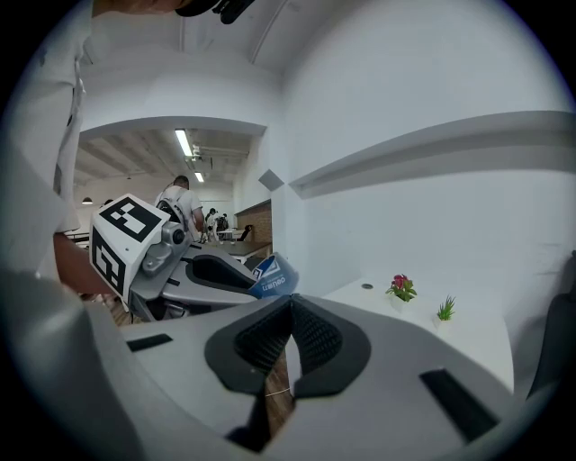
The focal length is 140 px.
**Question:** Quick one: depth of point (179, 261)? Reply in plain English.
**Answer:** In camera coordinates, point (179, 261) has a depth of 126 millimetres.

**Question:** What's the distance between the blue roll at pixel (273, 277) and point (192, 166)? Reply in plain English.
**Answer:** Between the blue roll at pixel (273, 277) and point (192, 166), the distance is 4523 millimetres.

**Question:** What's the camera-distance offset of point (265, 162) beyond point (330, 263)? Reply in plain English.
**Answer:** Point (265, 162) is more remote from the camera than point (330, 263) by 252 millimetres.

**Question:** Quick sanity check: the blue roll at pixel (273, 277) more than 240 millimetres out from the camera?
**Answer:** No.

